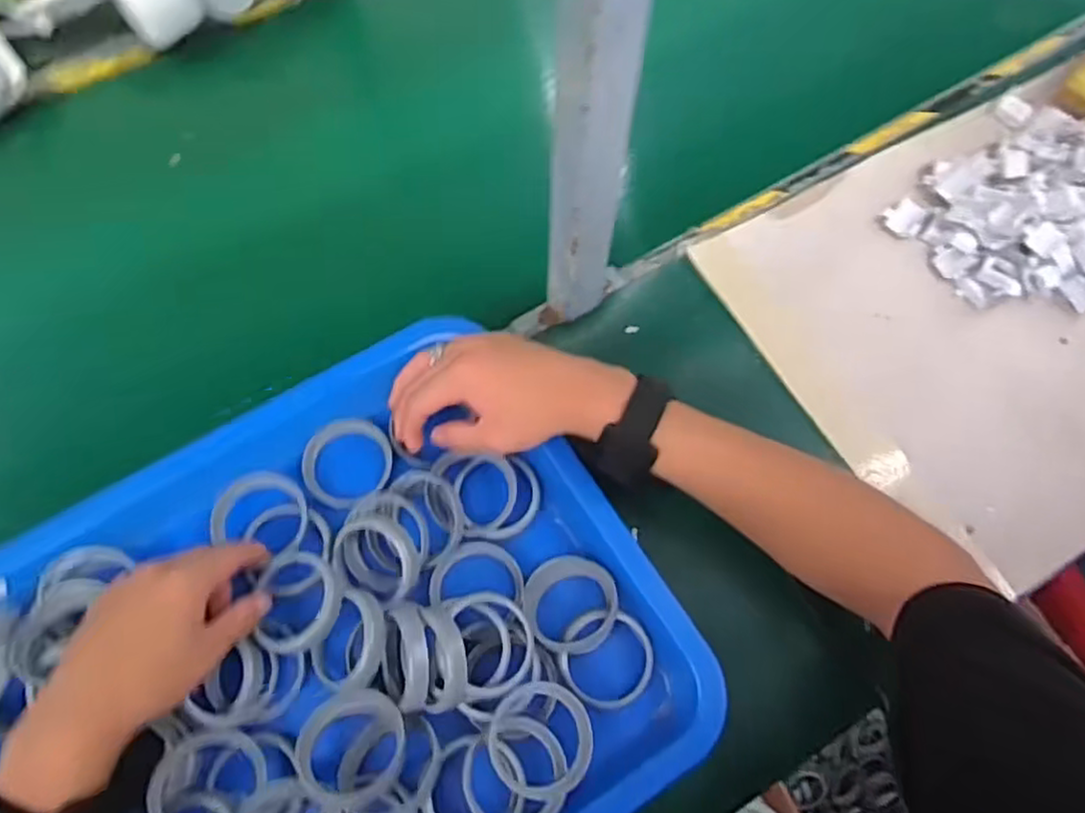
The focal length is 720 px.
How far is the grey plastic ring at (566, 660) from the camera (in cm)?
44.1
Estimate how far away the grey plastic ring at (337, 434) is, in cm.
48.6
